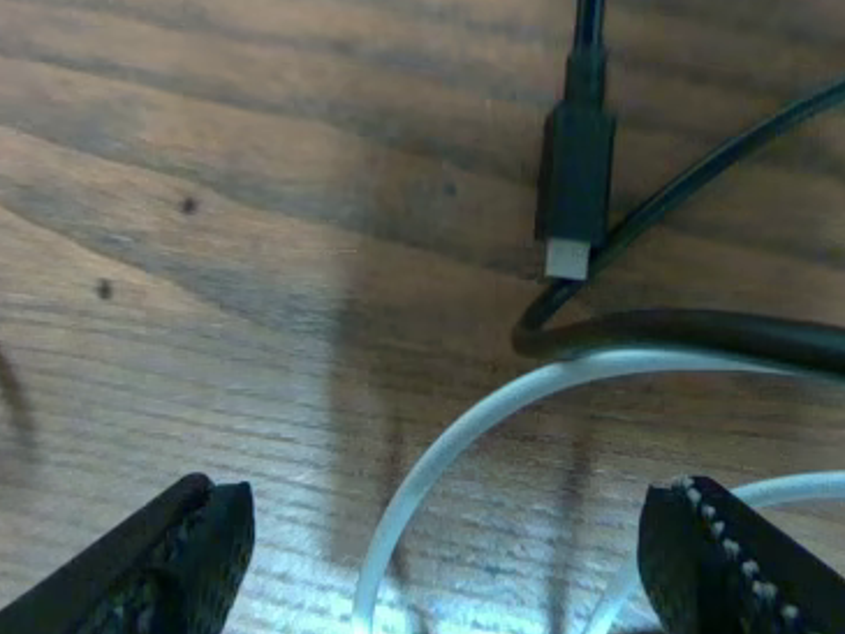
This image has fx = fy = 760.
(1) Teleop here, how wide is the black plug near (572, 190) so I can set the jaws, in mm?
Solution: 11
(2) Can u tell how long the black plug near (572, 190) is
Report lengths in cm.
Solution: 3.9
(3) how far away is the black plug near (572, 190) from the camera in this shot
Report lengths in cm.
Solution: 11.9
